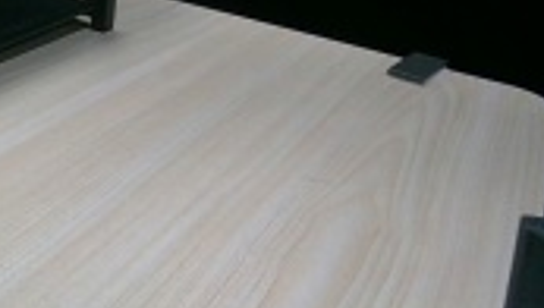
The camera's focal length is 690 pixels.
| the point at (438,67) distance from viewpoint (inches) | 16.3 |
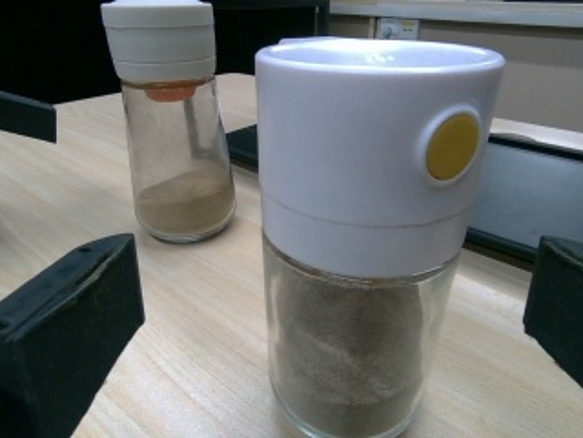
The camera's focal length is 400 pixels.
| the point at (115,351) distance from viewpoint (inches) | 3.1 |
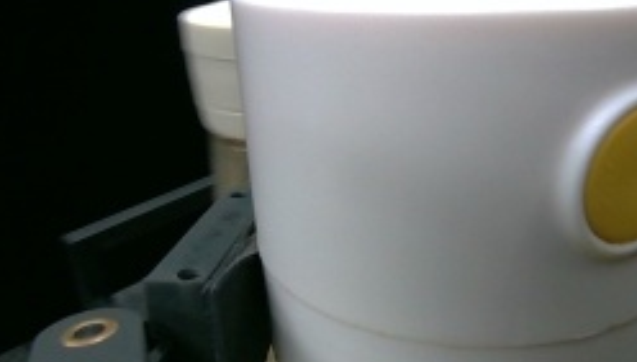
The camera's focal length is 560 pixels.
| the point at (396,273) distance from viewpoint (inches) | 2.4 |
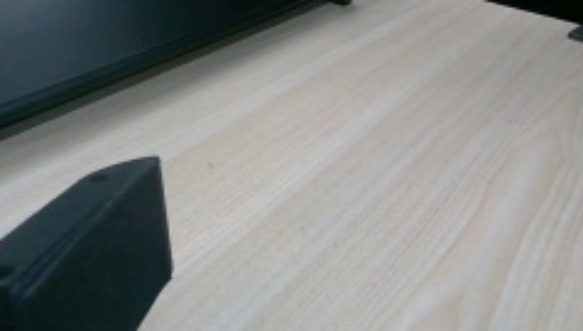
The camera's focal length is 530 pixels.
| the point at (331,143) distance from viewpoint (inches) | 9.2 |
